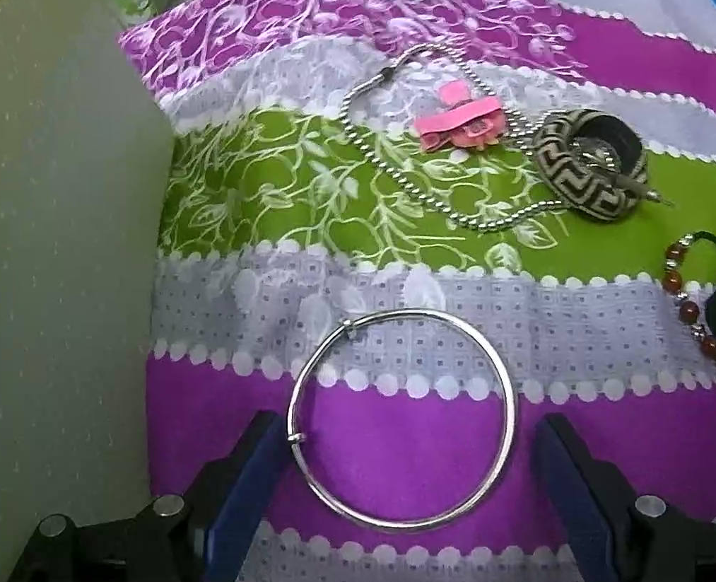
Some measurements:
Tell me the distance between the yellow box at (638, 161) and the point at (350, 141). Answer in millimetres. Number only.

not in view

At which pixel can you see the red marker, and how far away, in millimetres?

no red marker in this image

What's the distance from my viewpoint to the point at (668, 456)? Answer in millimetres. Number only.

101

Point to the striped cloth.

(562, 55)

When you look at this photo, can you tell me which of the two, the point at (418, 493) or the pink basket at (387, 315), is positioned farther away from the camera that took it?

not in view

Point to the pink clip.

(463, 120)

